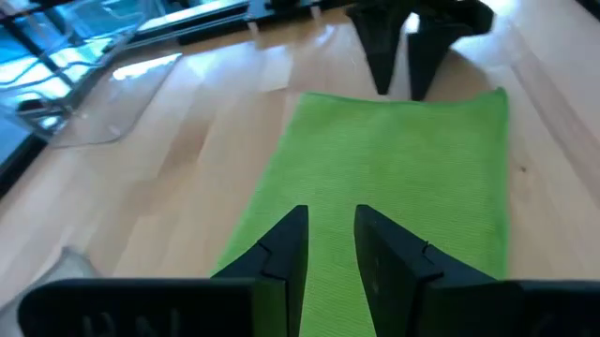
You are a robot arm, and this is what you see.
What's the as-the-crow-flies distance from the spot at pixel (x=3, y=207) to the spot at pixel (x=363, y=93), in centimeters? A rough figure will do.
=> 47
From this vantage point, how far off is the spot at pixel (x=3, y=207), in centimeters? A rough figure will do.
=> 38
Camera-to-spot at pixel (x=327, y=250) range, in centimeters? A rough figure will do.
=> 23
Estimate the distance from the camera to the spot at pixel (x=363, y=65). [centimeters] A rough figure will do.
=> 37
Which is the closer of the two, the spot at pixel (x=401, y=101) or the spot at pixel (x=508, y=111)?
=> spot at pixel (x=508, y=111)
What's the camera's distance to the spot at pixel (x=363, y=93), in centimeters? A rough figure will do.
=> 34
What's the spatial distance between the spot at pixel (x=94, y=183) and the spot at pixel (x=363, y=65), in centimeters? A rough figure will do.
=> 36
